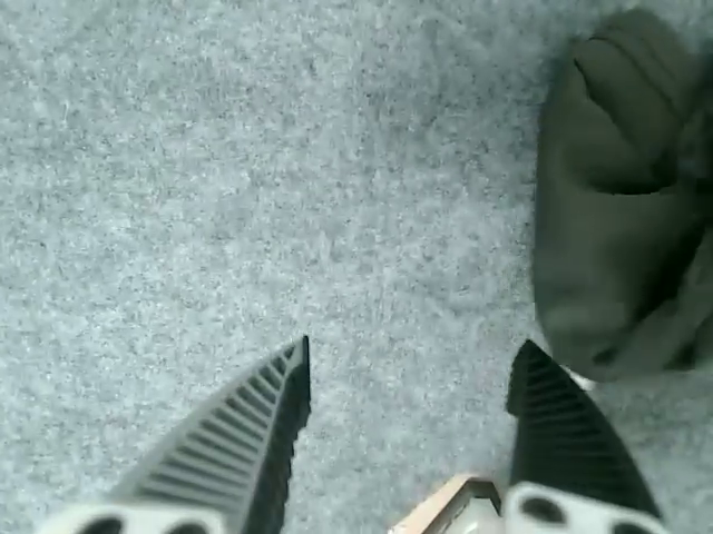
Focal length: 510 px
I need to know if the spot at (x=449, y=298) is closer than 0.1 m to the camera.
no

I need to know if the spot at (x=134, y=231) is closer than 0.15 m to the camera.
no

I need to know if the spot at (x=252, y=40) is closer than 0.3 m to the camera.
yes

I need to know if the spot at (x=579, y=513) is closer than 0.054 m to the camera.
no

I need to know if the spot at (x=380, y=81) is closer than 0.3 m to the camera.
yes

